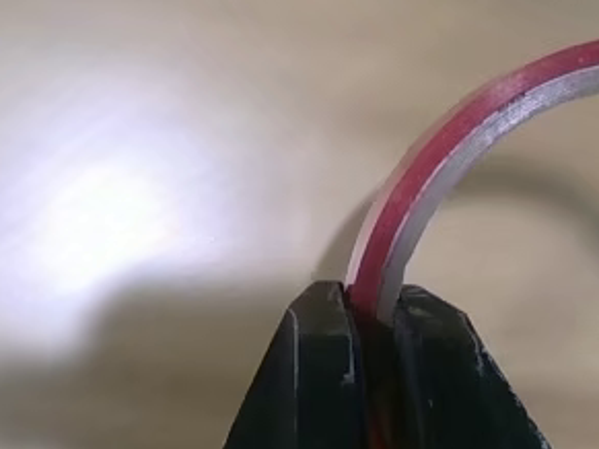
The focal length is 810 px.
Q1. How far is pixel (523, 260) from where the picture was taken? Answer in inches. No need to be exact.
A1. 7 in or so.

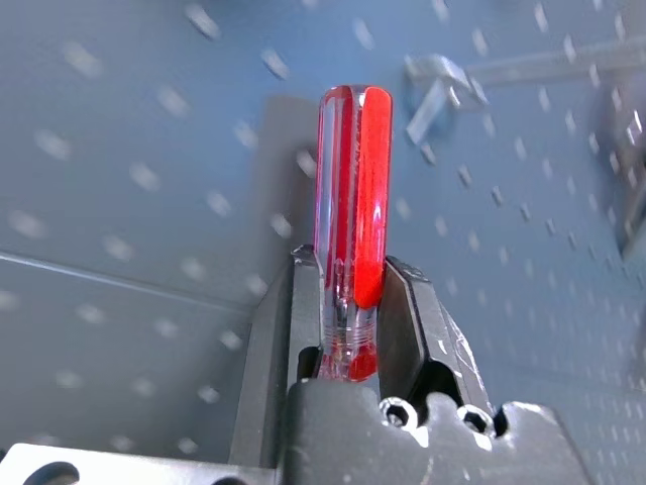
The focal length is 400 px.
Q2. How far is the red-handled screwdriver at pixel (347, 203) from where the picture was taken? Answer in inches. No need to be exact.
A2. 4 in or so.

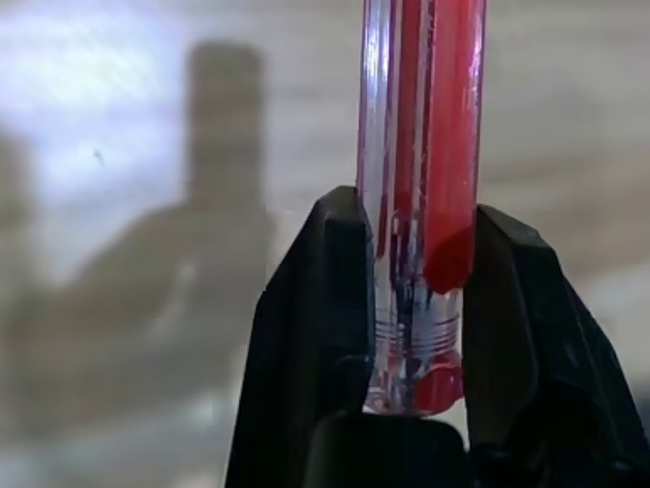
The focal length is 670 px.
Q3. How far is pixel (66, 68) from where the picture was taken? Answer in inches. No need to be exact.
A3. 7 in or so.

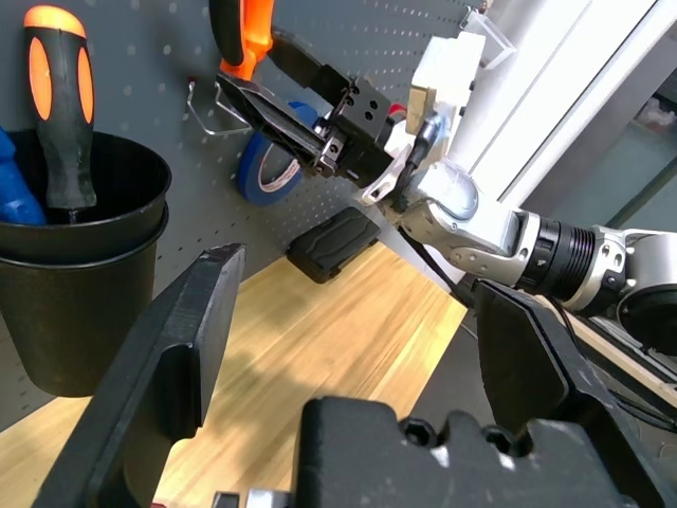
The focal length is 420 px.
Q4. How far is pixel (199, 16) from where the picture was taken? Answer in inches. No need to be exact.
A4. 11 in or so.

